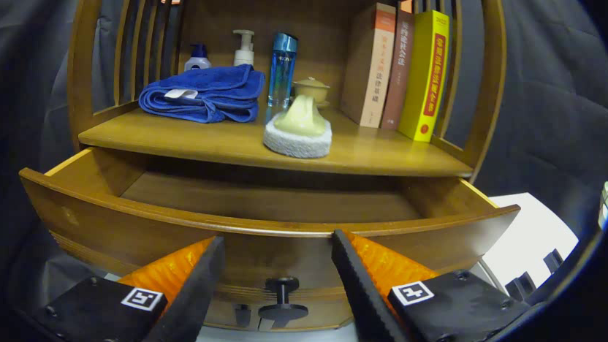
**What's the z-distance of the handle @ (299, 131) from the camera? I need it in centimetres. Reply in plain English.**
Looking through the camera, the handle @ (299, 131) is about 25.3 cm away.

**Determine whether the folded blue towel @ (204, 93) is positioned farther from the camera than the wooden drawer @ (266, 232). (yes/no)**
yes

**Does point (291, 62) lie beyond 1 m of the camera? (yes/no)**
no

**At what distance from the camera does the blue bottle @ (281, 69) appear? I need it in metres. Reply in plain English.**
Measured from the camera, the blue bottle @ (281, 69) is 0.483 m away.

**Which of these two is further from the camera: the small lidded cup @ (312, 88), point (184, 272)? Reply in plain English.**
Looking at the small lidded cup @ (312, 88) and point (184, 272), the one further back is the small lidded cup @ (312, 88).

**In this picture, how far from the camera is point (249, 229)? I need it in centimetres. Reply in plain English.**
Point (249, 229) appears at a camera distance of 15.0 cm.

